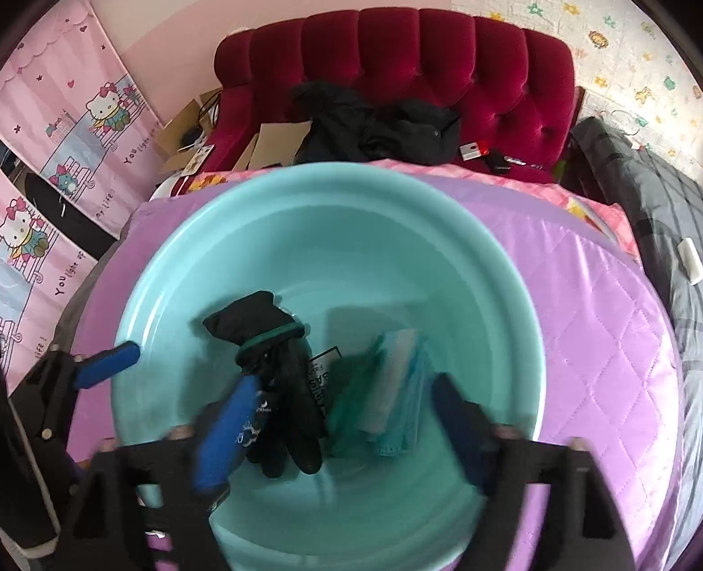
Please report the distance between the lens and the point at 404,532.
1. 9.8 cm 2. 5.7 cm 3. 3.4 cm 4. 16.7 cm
1.
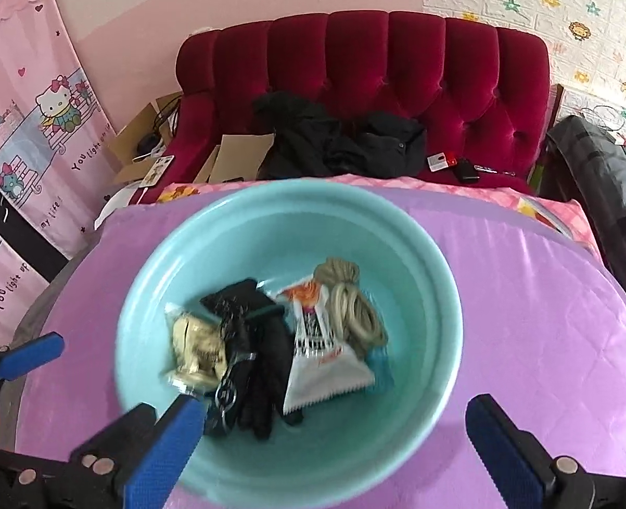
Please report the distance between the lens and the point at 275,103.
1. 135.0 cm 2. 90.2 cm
2.
